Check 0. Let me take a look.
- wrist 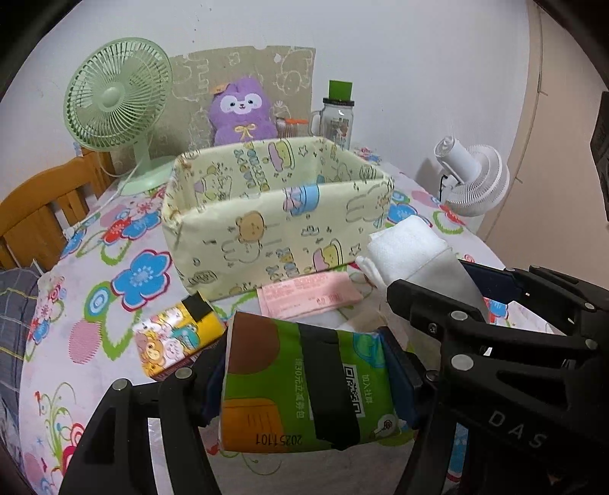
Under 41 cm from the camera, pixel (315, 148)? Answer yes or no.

Yes

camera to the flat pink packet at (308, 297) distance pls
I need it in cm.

Roughly 20.6 cm.

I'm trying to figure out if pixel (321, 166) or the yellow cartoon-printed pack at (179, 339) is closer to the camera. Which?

The yellow cartoon-printed pack at (179, 339) is closer.

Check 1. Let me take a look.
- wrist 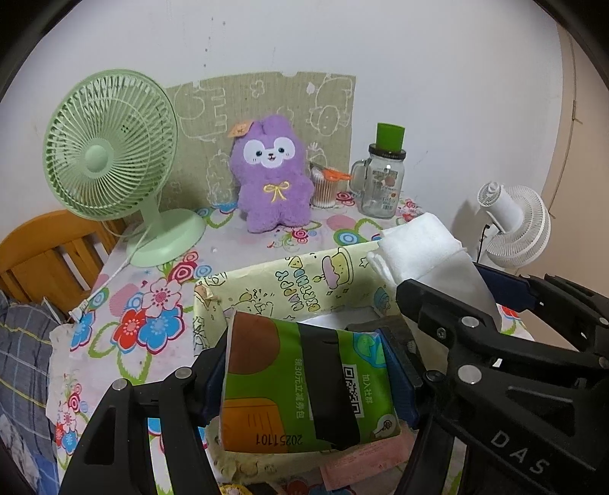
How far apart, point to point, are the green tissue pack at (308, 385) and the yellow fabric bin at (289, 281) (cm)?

Close to 14.1 cm.

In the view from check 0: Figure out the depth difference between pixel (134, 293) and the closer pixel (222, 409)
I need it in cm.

by 14.3 cm

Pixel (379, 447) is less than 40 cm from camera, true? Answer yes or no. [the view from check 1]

Yes

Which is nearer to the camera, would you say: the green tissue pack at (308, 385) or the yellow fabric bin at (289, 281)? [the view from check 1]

The green tissue pack sits closer.

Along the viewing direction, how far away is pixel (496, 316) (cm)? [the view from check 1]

Pixel (496, 316) sits about 9.9 cm away.

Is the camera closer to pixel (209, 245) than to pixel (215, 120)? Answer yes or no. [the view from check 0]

Yes

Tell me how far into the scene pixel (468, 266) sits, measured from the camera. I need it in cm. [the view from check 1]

Depth: 10.4 cm.

